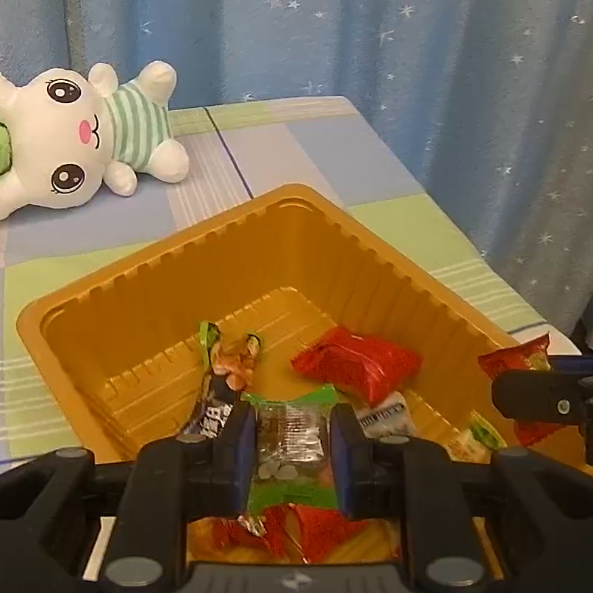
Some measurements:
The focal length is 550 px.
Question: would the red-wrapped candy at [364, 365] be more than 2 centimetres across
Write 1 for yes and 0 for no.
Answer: 1

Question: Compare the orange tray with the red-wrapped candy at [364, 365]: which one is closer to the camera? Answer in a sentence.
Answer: The nearer one is the red-wrapped candy.

